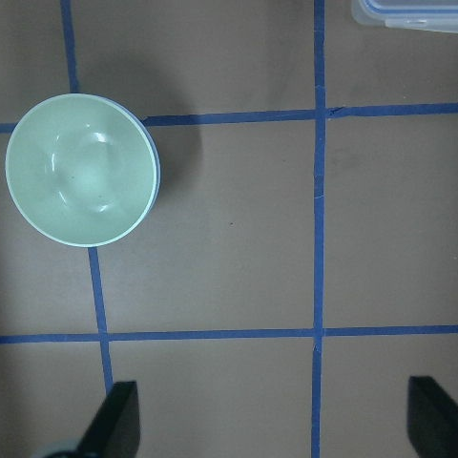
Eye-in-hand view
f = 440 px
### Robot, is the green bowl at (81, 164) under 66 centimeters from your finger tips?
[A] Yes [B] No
[A]

